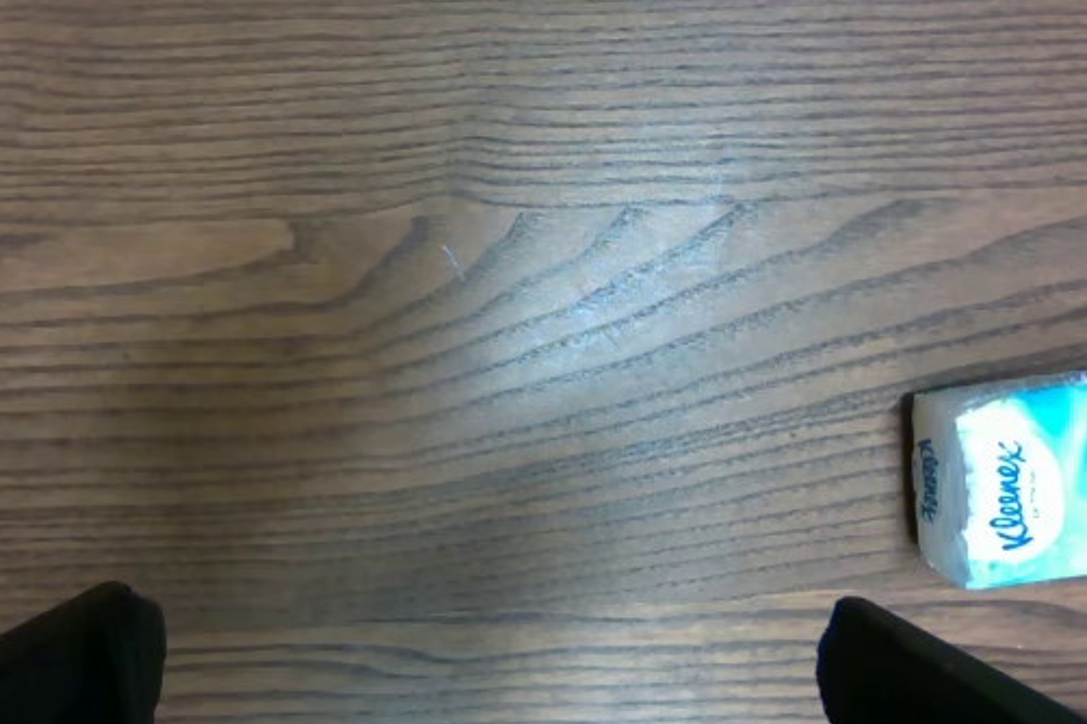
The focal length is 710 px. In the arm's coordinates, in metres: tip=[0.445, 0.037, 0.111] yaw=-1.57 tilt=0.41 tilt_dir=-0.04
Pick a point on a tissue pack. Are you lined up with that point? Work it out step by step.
Tissue pack: at (1046, 449)
Going straight down, the gripper lands at: (473, 474)
Gap right in the image ~ 0.152 m
Gap up in the image ~ 0.012 m
Image right, in the arm's axes = (cos(yaw), sin(yaw)) = (cos(-1.57), sin(-1.57)) = (0.001, -1.000)
Image up, in the arm's axes = (-sin(yaw), cos(yaw)) = (1.000, 0.001)
Move = gap right * image right + gap up * image up = 0.152 * (0.001, -1.000) + 0.012 * (1.000, 0.001) = (0.012, -0.152) m
Goal = tip + move = (0.445, 0.037) + (0.012, -0.152) = (0.457, -0.115) m
Length of the move = sqrt(0.012**2 + (-0.152)**2) = 0.152 m
Lined up (within 0.02 m)? 0.152 >= 0.02, so no
